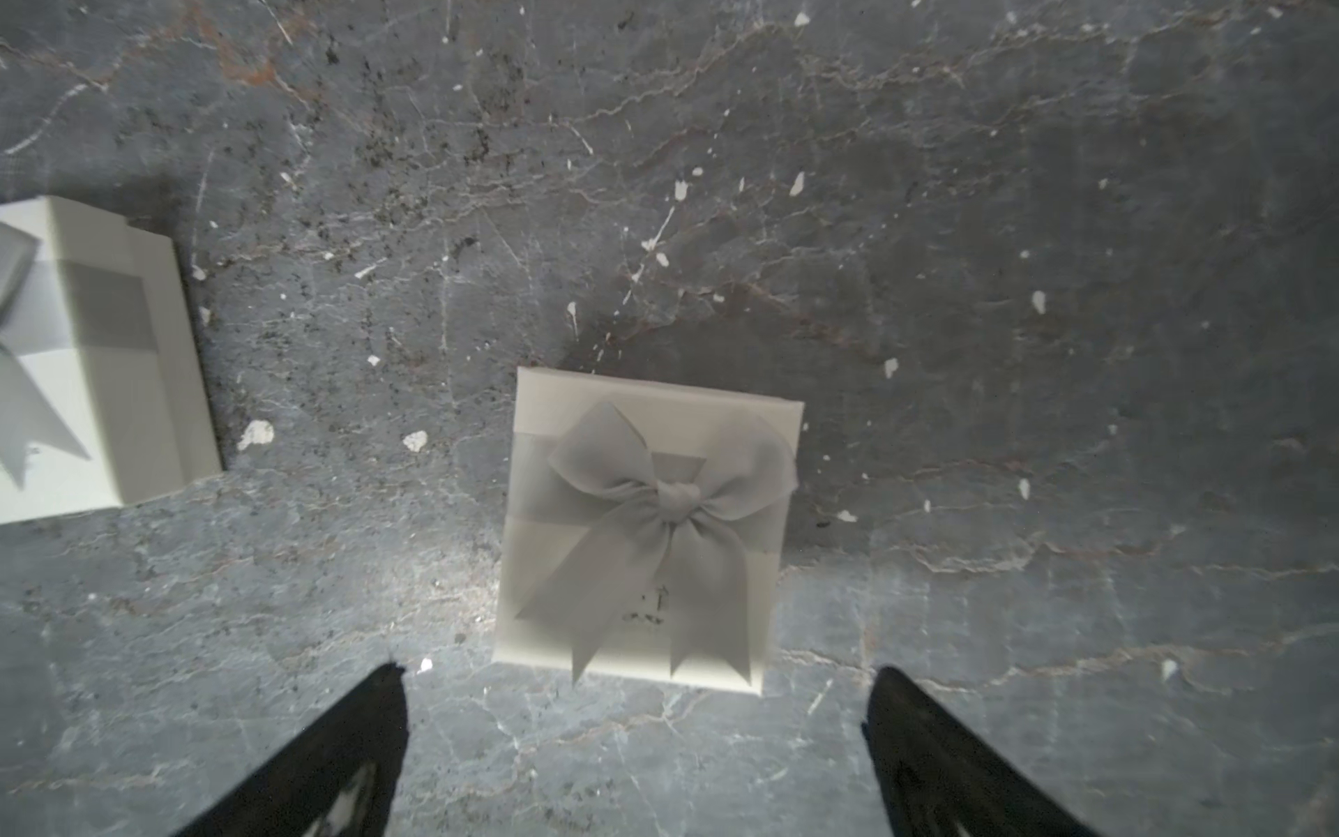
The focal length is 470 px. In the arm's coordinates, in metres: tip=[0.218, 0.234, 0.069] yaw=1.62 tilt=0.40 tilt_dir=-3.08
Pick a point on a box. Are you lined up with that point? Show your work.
Box: at (95, 323)
Going straight down, the gripper lands at: (649, 617)
Error right in the picture ~ -0.143 m
Error up in the picture ~ 0.071 m
Picture right, in the arm's axes = (cos(yaw), sin(yaw)) = (cos(1.62), sin(1.62)) = (-0.049, 0.999)
Picture up, in the arm's axes = (-sin(yaw), cos(yaw)) = (-0.999, -0.049)
Move = error right * picture right + error up * picture up = -0.143 * (-0.049, 0.999) + 0.071 * (-0.999, -0.049) = (-0.064, -0.146) m
Target = tip + move = (0.218, 0.234) + (-0.064, -0.146) = (0.154, 0.088) m
Length of the move = sqrt((-0.064)**2 + (-0.146)**2) = 0.159 m
Lined up (within 0.02 m)? 0.159 >= 0.02, so no
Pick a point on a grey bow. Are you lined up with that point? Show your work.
Grey bow: at (662, 533)
Going straight down, the gripper lands at: (649, 617)
Error right in the picture ~ 0.004 m
Error up in the picture ~ 0.022 m
Picture right, in the arm's axes = (cos(yaw), sin(yaw)) = (cos(1.62), sin(1.62)) = (-0.049, 0.999)
Picture up, in the arm's axes = (-sin(yaw), cos(yaw)) = (-0.999, -0.049)
Move = error right * picture right + error up * picture up = 0.004 * (-0.049, 0.999) + 0.022 * (-0.999, -0.049) = (-0.022, 0.003) m
Target = tip + move = (0.218, 0.234) + (-0.022, 0.003) = (0.196, 0.237) m
Length of the move = sqrt((-0.022)**2 + 0.003**2) = 0.022 m
Lined up (within 0.02 m)? 0.022 >= 0.02, so no
